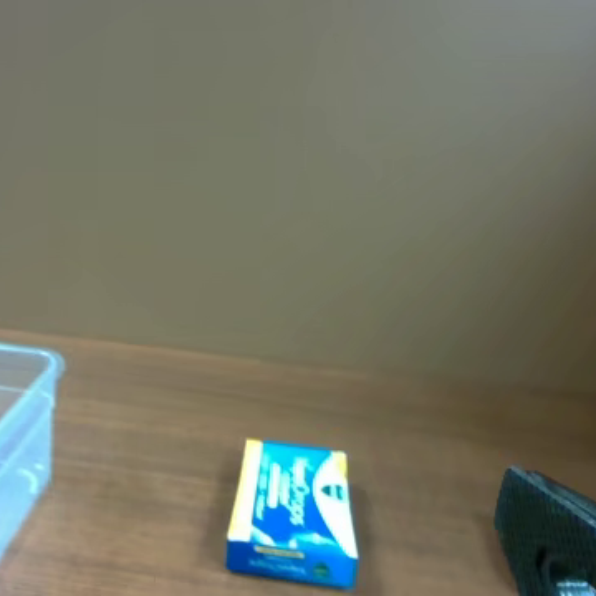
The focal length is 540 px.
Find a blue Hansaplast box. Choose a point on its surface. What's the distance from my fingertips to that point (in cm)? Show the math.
Where the fingertips would meet: at (254, 493), depth ≈ 9.5 cm
Blue Hansaplast box: at (290, 535), depth ≈ 33.7 cm
Ahead = object depth − fingertip depth = 33.7 − 9.5 = 24.2 cm
Right of the fingertips ≈ 2.2 cm
Down from the fingertips ≈ 11.6 cm
Straight-line distance = √(ahead² + right² + down²) = √(24.2² + 2.2² + 11.6²) = 26.9 cm
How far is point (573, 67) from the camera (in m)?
0.526
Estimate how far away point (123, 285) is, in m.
0.631
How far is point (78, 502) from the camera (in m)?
0.391
